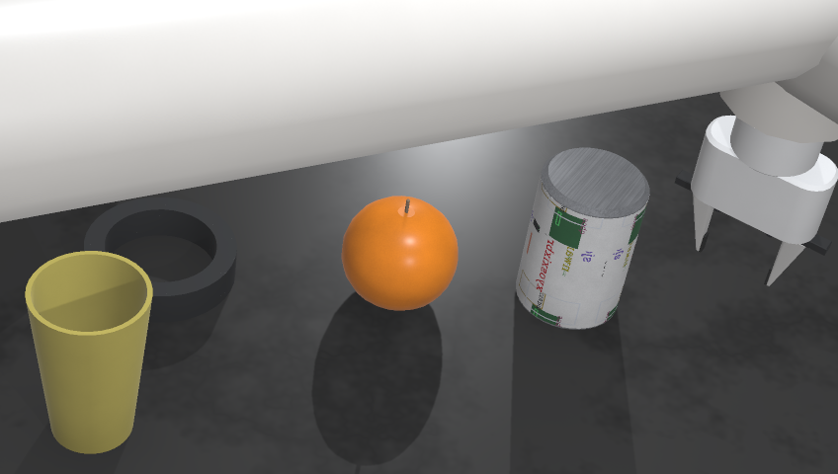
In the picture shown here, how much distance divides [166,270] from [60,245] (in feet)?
0.25

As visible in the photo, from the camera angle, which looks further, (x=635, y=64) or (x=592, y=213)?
(x=592, y=213)

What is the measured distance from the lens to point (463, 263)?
42.47 inches

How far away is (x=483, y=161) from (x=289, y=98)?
70.3cm

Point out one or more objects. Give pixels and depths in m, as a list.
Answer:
- cup (90, 361): 0.838 m

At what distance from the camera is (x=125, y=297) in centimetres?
88.4

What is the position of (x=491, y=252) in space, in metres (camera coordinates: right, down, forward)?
(0.053, 0.011, 1.092)

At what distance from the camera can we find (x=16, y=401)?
0.92m

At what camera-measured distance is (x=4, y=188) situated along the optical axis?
0.42 metres

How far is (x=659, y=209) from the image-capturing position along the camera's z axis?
1157 millimetres

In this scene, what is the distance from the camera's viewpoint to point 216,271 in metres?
1.00

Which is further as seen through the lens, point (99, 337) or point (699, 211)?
point (699, 211)

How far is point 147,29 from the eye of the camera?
1.441 feet

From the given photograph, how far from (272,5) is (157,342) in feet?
1.78

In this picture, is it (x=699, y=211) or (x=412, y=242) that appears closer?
(x=699, y=211)

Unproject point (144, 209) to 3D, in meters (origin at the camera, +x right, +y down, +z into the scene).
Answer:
(-0.193, -0.019, 1.042)

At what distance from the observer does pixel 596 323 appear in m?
1.04

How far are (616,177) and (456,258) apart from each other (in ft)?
0.40
